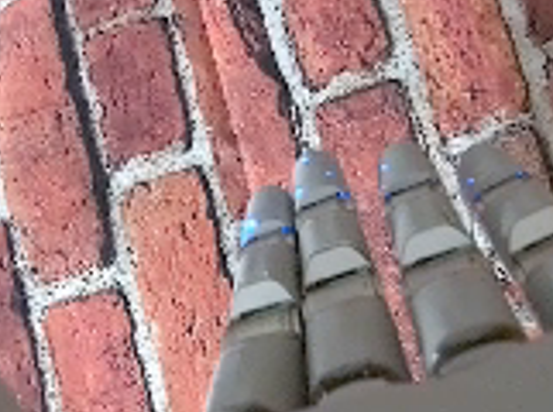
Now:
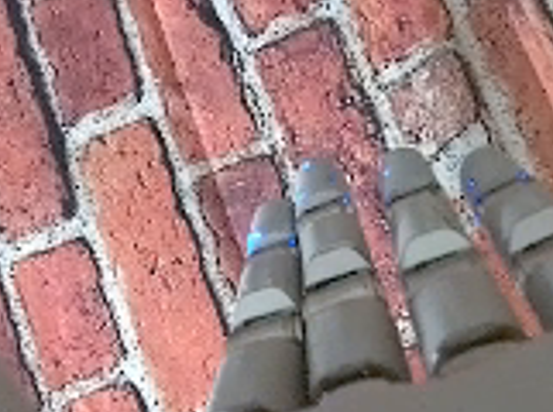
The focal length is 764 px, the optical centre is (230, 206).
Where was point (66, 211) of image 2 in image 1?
[104, 258]
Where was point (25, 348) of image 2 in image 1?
[50, 398]
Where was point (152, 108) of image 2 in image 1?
[202, 157]
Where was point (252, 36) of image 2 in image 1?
[313, 90]
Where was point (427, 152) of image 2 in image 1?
hidden
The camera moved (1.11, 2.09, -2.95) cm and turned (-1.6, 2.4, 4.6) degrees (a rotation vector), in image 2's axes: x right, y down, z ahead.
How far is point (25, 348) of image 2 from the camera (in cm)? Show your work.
Match in image 1: (50, 398)
Lens distortion: small, but non-square pixels can throw off triangulation
Depth ≈ 51.4 cm
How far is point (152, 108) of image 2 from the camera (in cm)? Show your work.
Match in image 1: (202, 157)
Lens distortion: small, but non-square pixels can throw off triangulation
Depth ≈ 52.3 cm
